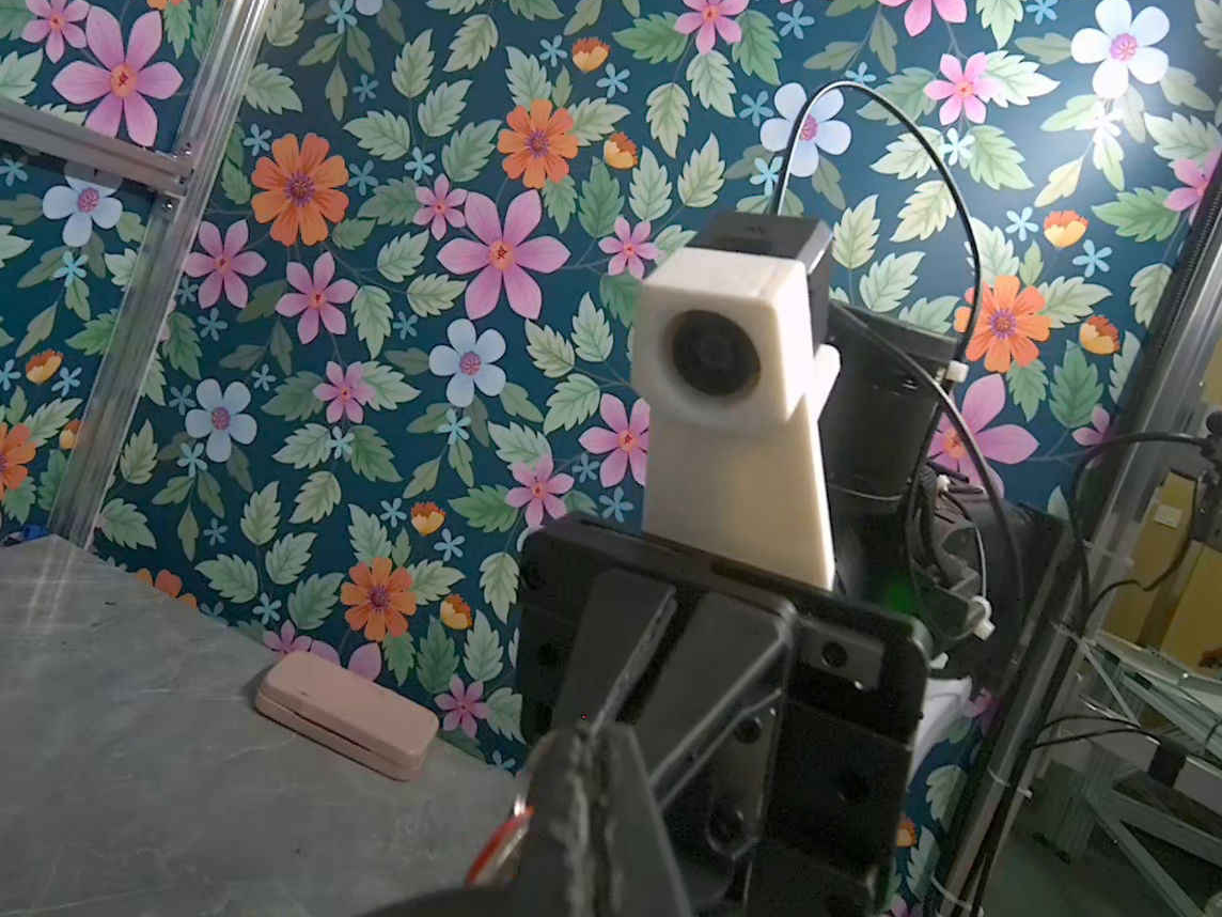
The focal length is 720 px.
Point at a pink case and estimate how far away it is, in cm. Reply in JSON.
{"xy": [316, 697], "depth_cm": 66.5}
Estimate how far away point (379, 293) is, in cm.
80.4
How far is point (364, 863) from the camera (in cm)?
55.2
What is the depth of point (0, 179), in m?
0.637
